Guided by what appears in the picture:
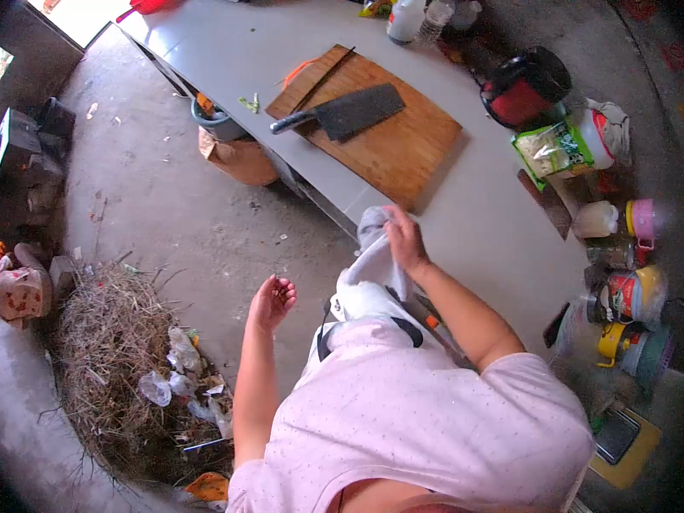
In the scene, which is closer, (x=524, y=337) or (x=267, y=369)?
(x=267, y=369)

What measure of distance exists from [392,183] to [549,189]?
52.3 cm

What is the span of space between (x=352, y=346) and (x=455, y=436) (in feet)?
0.728

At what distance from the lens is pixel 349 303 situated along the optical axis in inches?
28.47

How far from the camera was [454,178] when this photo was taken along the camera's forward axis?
1.844ft

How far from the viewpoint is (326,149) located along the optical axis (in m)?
0.524

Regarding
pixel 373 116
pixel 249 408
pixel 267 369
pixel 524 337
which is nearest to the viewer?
pixel 249 408

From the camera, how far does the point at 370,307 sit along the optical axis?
0.647 meters

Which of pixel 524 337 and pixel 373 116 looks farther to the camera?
pixel 524 337

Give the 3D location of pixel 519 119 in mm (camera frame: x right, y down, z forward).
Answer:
(509, -387, 543)

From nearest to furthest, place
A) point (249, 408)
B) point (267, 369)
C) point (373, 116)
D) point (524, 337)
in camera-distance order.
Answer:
point (249, 408) < point (267, 369) < point (373, 116) < point (524, 337)

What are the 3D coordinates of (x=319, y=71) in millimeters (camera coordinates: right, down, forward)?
(-53, -442, 512)

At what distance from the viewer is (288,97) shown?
51.4 cm

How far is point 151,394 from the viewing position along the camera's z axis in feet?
3.273

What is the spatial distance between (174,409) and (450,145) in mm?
1757

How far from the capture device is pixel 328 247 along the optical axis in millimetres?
1299

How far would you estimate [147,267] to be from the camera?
4.077ft

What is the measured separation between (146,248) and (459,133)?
64.34 inches

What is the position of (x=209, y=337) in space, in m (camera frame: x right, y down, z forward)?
(-0.741, 0.460, 1.293)

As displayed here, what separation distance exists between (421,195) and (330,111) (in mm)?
276

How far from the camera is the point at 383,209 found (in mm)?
424

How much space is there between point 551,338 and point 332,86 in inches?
37.93

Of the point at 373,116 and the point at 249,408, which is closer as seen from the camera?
the point at 249,408
